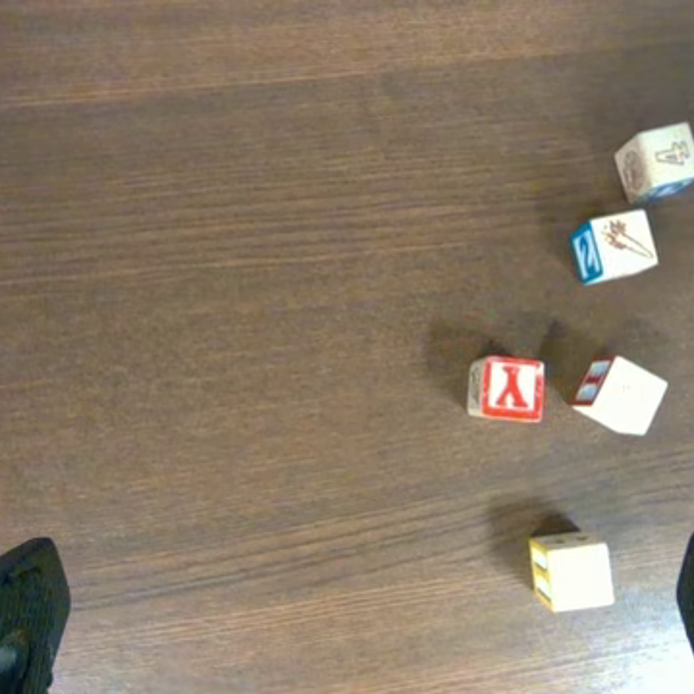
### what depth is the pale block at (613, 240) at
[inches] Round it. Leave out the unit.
13

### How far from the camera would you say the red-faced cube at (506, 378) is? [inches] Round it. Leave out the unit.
12

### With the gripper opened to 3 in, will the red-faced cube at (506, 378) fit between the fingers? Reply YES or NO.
YES

